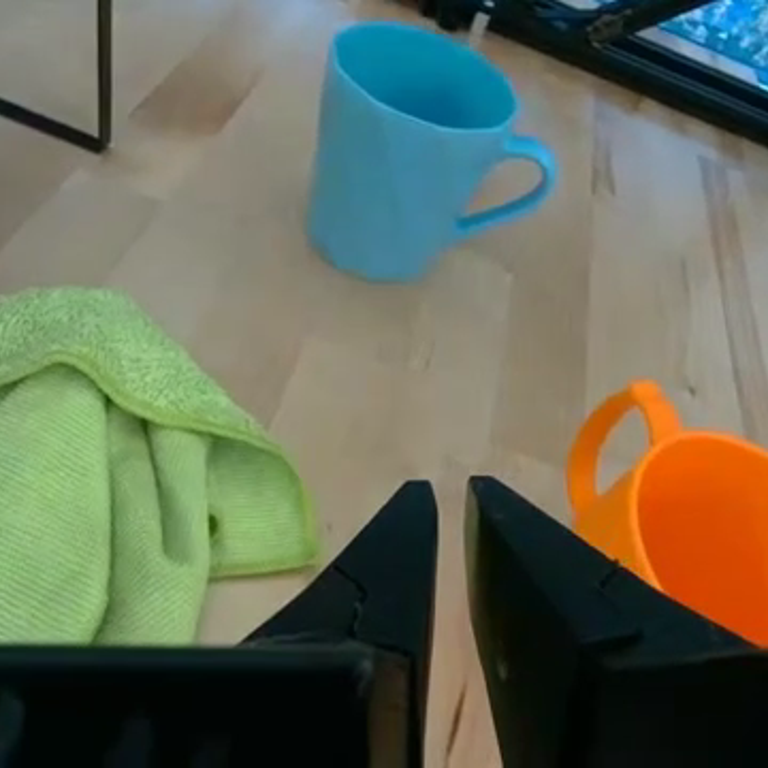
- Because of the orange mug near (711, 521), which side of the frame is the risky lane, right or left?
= right
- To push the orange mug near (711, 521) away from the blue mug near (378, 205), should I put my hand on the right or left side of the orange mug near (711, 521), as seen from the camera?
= left
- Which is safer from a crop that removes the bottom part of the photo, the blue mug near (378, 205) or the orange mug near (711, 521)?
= the blue mug
